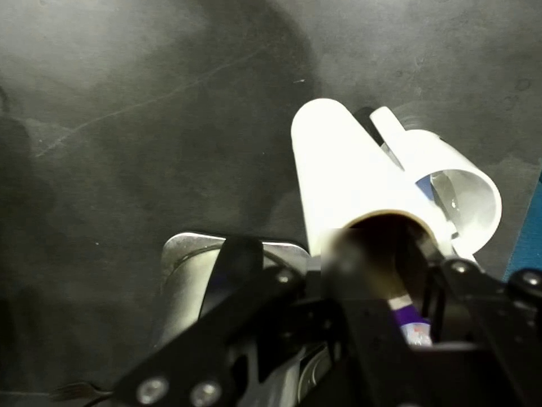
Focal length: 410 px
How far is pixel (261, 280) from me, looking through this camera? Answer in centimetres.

Approximately 11.8 centimetres.

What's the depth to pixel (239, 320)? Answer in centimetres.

Roughly 10.1 centimetres.

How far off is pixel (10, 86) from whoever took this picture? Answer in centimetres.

Close to 39.9 centimetres.

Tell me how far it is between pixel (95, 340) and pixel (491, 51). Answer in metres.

Straight line: 0.537 metres.

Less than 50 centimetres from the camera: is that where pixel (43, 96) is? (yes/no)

Yes

